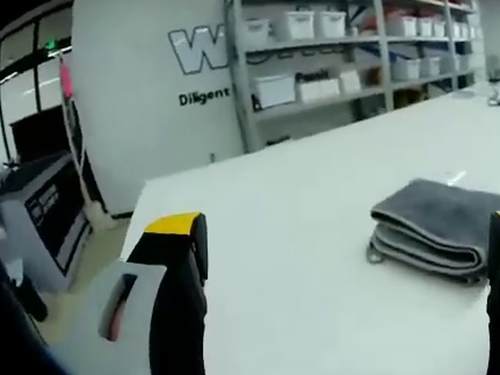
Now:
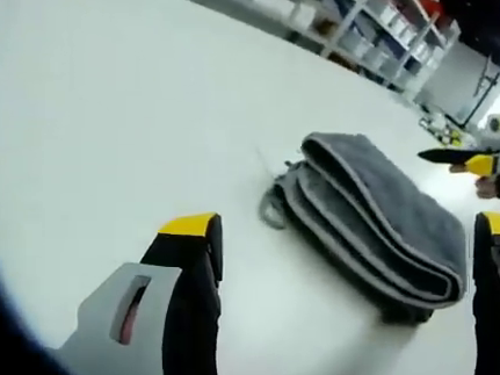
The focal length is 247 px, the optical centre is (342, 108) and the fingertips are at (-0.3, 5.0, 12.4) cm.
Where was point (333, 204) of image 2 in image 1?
[398, 237]
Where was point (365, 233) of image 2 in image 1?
[420, 244]
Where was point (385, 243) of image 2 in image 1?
[432, 245]
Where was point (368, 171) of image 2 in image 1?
[410, 209]
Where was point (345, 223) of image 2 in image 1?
[407, 244]
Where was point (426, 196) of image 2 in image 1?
[469, 193]
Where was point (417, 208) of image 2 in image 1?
[456, 209]
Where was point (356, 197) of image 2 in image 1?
[407, 228]
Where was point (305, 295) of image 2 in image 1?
[400, 290]
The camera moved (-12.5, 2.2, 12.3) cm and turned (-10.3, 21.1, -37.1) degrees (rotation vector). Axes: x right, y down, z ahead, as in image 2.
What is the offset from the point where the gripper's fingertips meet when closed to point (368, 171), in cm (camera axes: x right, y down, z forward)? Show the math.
Same point in image 1: (410, 209)
Lens distortion: large, but it has little effect on this depth
Without the rotation = (410, 209) rotated by (10.3, -21.1, 37.1) degrees = (265, 155)
Shift in x = 265 − 368 = -103 px
Pixels from centre = 265 − 342 = -77 px
Depth = (focal length × move right − pixels from centre × move ahead) / shift = (247 × (-12.5) − (-77) × 12.3) / (-103) = (-3087.5 − (-947.1)) / (-103) = -2140.4 / (-103) = 20.8 cm
Right of the camera ≈ 2.2 cm
Down from the camera ≈ 5.5 cm
Offset = (right, down, depth) − fingertips = (2.2, 5.5, 20.8) − (-0.3, 5.0, 12.4) = (2.5, 0.5, 8.4) cm
Between the fingers? no
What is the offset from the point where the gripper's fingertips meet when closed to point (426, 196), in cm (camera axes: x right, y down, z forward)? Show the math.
Same point in image 1: (469, 193)
Lens distortion: large, but it has little effect on this depth
Without the rotation = (469, 193) rotated by (10.3, -21.1, 37.1) degrees = (318, 169)
Shift in x = 318 − 426 = -108 px
Pixels from centre = 318 − 342 = -24 px
Depth = (focal length × move right − pixels from centre × move ahead) / shift = (247 × (-12.5) − (-24) × 12.3) / (-108) = (-3087.5 − (-295.2)) / (-108) = -2792.3 / (-108) = 25.9 cm
Right of the camera ≈ 9.6 cm
Down from the camera ≈ 10.2 cm
Offset = (right, down, depth) − fingertips = (9.6, 10.2, 25.9) − (-0.3, 5.0, 12.4) = (9.9, 5.2, 13.5) cm
Between the fingers? no
